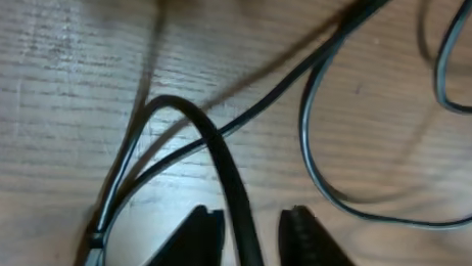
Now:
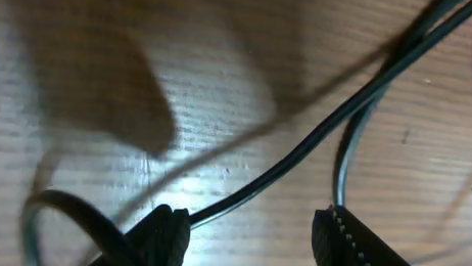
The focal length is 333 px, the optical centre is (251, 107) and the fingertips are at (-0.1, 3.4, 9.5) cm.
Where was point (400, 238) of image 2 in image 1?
[357, 178]
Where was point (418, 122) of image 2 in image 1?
[369, 76]
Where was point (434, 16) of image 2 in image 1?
out of view
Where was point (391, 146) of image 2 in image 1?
[346, 96]
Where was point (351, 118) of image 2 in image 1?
[313, 68]
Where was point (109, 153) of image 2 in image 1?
[117, 86]
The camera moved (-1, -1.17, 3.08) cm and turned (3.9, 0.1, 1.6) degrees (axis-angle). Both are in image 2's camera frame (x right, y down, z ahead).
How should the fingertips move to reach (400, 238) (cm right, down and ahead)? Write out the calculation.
Same point in image 1: (357, 178)
Lens distortion: small
With the camera's turn undone = (357, 178) rotated by (-3.9, -0.1, -1.6) degrees = (360, 199)
Shift in x = 360 - 400 = -40 px
Pixels from centre = 360 - 251 = 109 px
Depth = (focal length * move right - pixels from centre * move ahead) / shift = (333 * (-1) - 109 * 3.08) / (-40) = (-333 - 335.72) / (-40) = -668.72 / (-40) = 16.7 cm
Right of the camera ~ 7.6 cm
Down from the camera ~ 6.7 cm
From the fingertips = (right, down, depth) - fingertips = (7.6, 6.7, 16.7) - (-0.1, 3.4, 9.5) = (7.7, 3.3, 7.2) cm
Between the fingers? no
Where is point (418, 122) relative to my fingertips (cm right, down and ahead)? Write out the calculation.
Same point in image 1: (369, 76)
Lens distortion: small
With the camera's turn undone = (369, 76) rotated by (-3.9, -0.1, -1.6) degrees = (367, 96)
Shift in x = 367 - 418 = -51 px
Pixels from centre = 367 - 251 = 116 px
Depth = (focal length * move right - pixels from centre * move ahead) / shift = (333 * (-1) - 116 * 3.08) / (-51) = (-333 - 357.28) / (-51) = -690.28 / (-51) = 13.5 cm
Right of the camera = (x - centre x) * depth / focal length = (418 - 251) * 13.5 / 333 = 6.8 cm
Down from the camera = (y - centre y) * depth / focal length = (122 - 107) * 13.5 / 333 = 0.6 cm
From the fingertips = (right, down, depth) - fingertips = (6.8, 0.6, 13.5) - (-0.1, 3.4, 9.5) = (6.9, -2.8, 4.0) cm
Between the fingers? no
